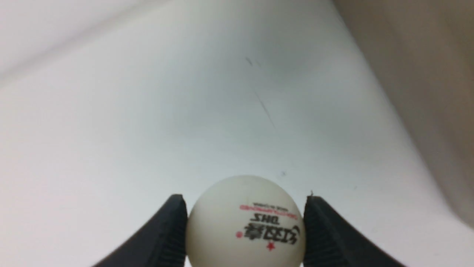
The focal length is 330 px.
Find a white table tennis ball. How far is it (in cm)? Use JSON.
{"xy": [246, 233], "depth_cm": 9.5}
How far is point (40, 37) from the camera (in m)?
0.20
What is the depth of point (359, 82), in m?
0.21
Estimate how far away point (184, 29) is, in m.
0.21
